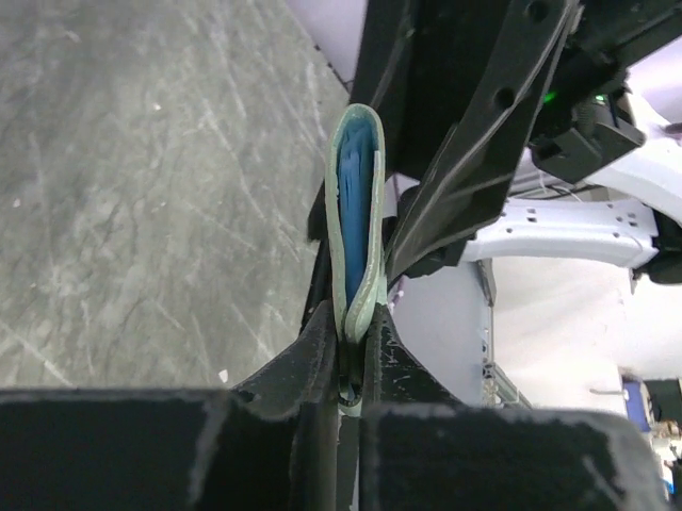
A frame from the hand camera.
does the blue pocket at (356, 202) sit closer to the lens than the surface at (590, 398) does
Write 1 for yes and 0 for no.
1
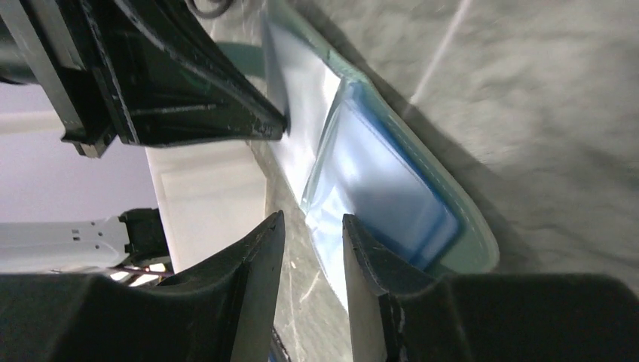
does the light-blue pocket at (383, 173) sit closer to the lens than the surface at (321, 253) does
Write 1 for yes and 0 for no.
1
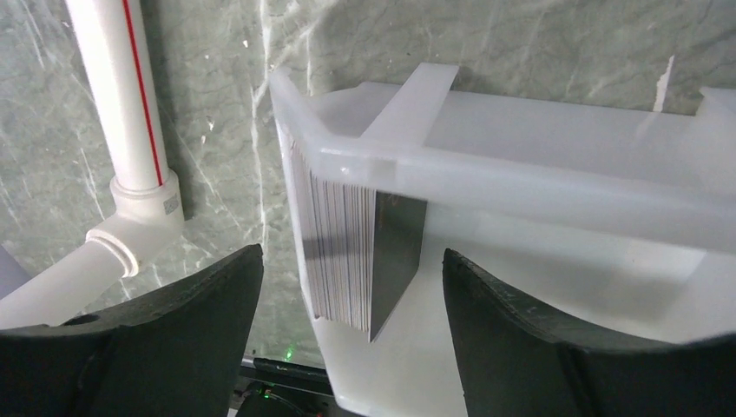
does the credit cards at (343, 252) sit closer to the lens than the surface at (140, 88) does
Write 1 for yes and 0 for no.
1
